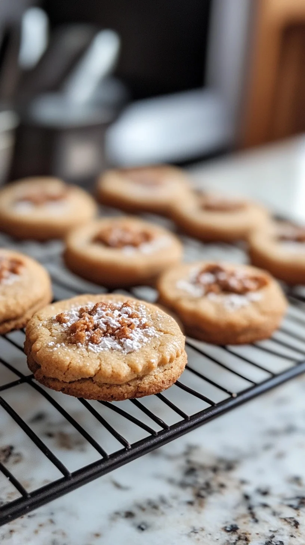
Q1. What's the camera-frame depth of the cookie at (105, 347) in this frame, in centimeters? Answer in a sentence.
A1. The camera sees the cookie at (105, 347) at a depth of 38 centimeters.

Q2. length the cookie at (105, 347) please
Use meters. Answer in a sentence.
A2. Physically, the cookie at (105, 347) is about 0.07 meters in length.

